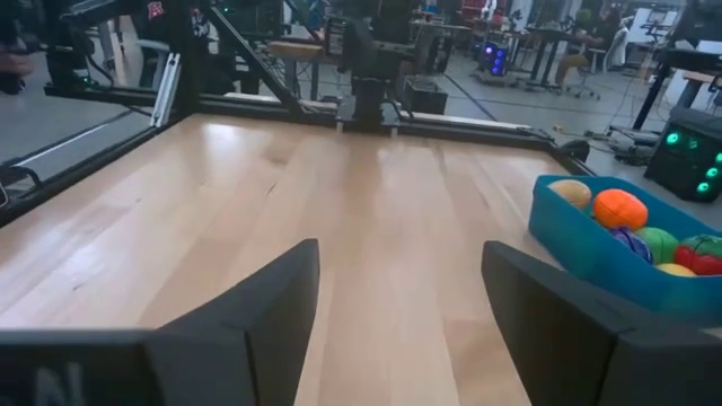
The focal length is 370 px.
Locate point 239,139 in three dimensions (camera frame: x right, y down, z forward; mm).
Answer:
(-206, -107, 630)

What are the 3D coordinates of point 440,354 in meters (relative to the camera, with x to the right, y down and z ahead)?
(0.061, 0.115, 0.275)

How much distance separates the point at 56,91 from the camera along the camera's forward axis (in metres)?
0.73

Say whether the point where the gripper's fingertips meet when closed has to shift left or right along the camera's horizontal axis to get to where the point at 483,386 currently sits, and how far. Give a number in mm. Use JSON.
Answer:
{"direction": "right", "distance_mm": 76}

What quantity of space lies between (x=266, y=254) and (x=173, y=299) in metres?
0.09

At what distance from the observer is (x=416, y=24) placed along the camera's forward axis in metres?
0.52

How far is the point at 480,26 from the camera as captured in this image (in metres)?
4.37

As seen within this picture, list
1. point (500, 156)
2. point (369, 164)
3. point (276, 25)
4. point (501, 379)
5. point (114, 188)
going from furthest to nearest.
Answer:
point (276, 25), point (500, 156), point (369, 164), point (114, 188), point (501, 379)

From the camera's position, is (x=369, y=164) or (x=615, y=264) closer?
(x=615, y=264)

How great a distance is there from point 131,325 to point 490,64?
4.88 m

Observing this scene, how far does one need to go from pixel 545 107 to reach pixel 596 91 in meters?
0.67

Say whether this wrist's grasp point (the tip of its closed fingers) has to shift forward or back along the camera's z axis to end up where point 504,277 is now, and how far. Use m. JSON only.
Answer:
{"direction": "back", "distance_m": 0.019}

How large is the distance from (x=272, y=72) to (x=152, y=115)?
0.23 meters

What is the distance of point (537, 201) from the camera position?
42.1 cm

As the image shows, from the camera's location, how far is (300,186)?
497mm

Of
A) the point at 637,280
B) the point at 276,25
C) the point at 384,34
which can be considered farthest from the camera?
the point at 276,25

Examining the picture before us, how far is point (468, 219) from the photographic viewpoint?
46.3cm

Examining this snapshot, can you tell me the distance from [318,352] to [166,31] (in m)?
0.67

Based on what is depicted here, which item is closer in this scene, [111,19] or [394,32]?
[394,32]

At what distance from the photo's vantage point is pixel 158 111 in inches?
25.55

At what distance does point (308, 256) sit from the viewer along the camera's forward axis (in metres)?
0.09

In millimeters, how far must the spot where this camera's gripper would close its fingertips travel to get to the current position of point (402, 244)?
294

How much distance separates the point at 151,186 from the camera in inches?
17.94

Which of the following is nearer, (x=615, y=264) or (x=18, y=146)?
(x=615, y=264)

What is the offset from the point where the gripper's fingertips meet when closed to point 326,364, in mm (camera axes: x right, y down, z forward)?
(-34, 96, 148)

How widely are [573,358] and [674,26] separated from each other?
4.41 metres

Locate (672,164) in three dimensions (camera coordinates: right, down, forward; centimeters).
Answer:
(243.2, -29.0, 282.4)
